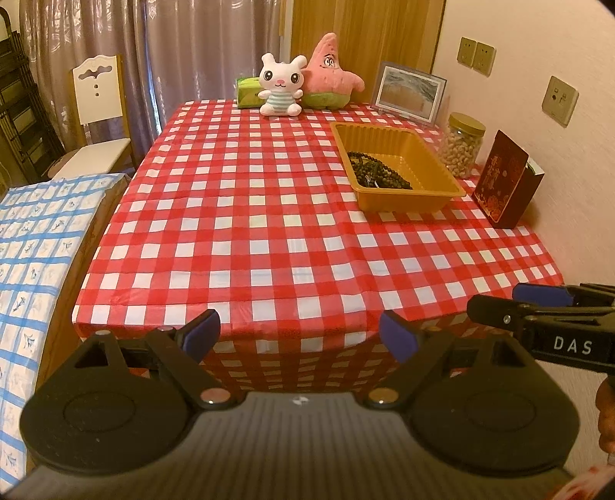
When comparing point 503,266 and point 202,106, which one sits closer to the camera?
point 503,266

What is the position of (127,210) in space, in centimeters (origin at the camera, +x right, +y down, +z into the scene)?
(-30.2, -5.8, 43.3)

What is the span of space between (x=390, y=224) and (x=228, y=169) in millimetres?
324

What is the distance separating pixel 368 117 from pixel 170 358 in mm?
867

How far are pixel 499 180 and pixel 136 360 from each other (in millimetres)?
588

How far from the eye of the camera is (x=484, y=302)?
0.763 feet

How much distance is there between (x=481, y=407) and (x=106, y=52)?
2.04 m

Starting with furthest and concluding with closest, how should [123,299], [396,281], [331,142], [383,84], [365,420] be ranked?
[383,84], [331,142], [396,281], [123,299], [365,420]

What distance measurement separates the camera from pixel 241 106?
2.507ft

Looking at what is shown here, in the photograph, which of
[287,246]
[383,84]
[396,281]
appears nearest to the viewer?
[396,281]

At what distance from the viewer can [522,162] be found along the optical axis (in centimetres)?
37.2

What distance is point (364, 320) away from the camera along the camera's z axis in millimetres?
333

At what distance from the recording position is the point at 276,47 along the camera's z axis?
4.479ft

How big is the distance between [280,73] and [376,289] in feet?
2.01

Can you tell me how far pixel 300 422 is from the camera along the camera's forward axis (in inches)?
2.02

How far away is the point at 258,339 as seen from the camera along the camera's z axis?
319 mm

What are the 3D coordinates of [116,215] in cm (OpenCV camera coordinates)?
(-31.9, -4.9, 42.2)

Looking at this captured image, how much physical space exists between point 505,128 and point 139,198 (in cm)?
83.2

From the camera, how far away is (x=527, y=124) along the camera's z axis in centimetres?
45.7

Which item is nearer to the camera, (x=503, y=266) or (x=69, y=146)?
(x=503, y=266)

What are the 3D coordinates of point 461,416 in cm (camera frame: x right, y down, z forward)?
(3.5, 3.7, 4.7)

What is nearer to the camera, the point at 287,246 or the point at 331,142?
the point at 287,246

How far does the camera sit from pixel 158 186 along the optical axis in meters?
0.49
